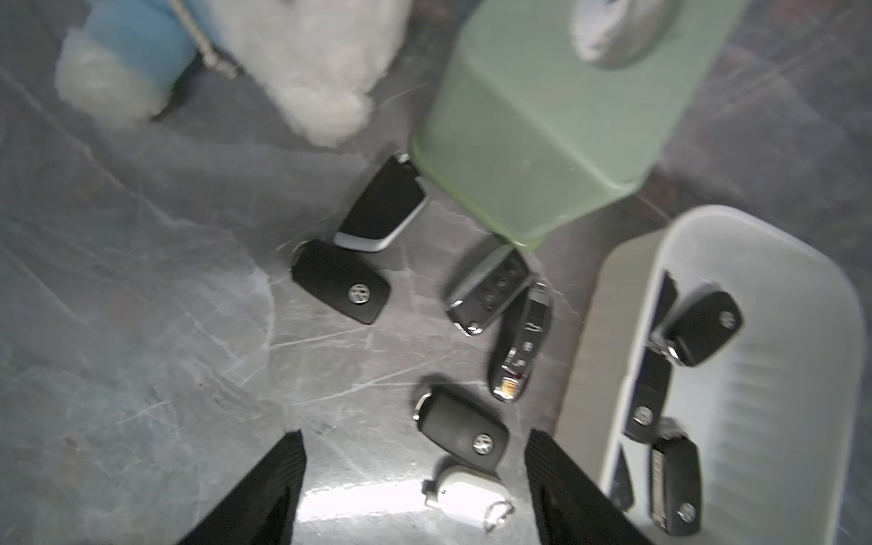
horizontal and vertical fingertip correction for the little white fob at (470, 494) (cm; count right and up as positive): [3.3, -12.9]
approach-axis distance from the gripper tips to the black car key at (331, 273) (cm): 11.6
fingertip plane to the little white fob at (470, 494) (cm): 5.8
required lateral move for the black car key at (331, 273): left
